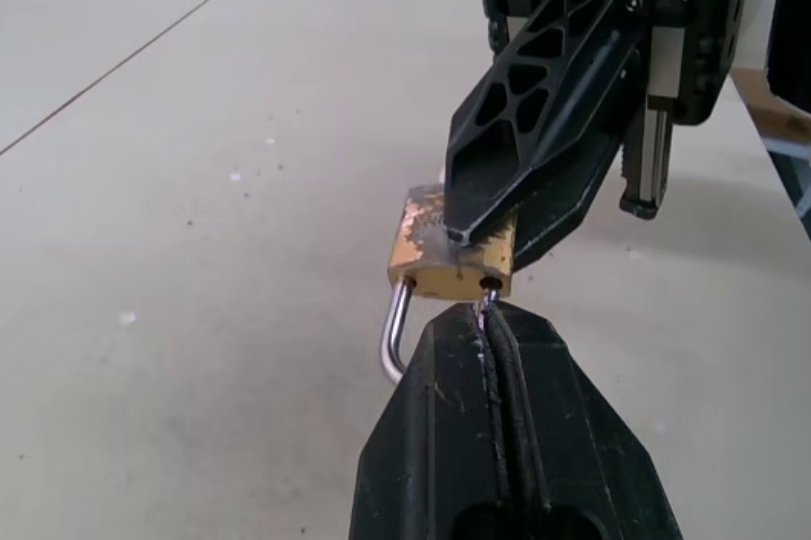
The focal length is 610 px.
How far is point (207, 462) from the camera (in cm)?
17.5
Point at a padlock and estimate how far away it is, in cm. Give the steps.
Pixel: (432, 266)
Edges: (391, 281), (510, 291)
Span in pixels = √((510 − 391)² + (291 − 281)²) = 119 px
Real span ≈ 2.3 cm
Depth = focal length × real span ÷ span in pixels = 610 × 2.3 ÷ 119 = 11.8 cm
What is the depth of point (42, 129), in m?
0.278
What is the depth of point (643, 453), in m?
0.066
